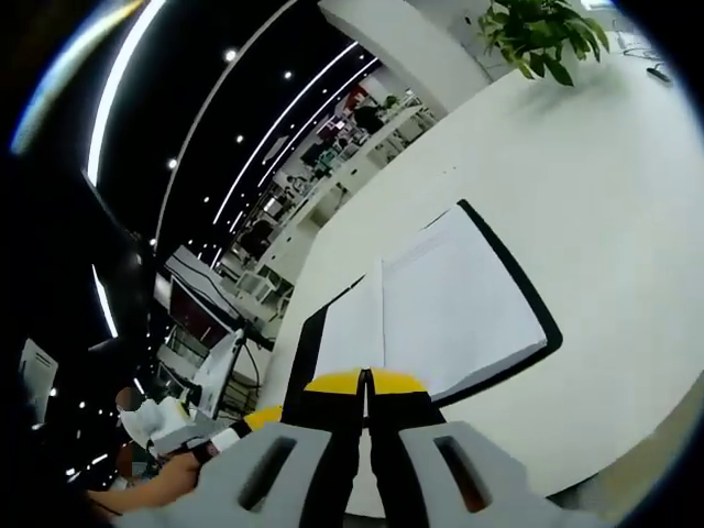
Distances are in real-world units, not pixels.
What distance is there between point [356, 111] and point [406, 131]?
108.9 cm
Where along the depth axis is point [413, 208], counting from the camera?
53.4 cm
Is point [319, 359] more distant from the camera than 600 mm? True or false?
false
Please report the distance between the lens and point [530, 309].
17.5 cm
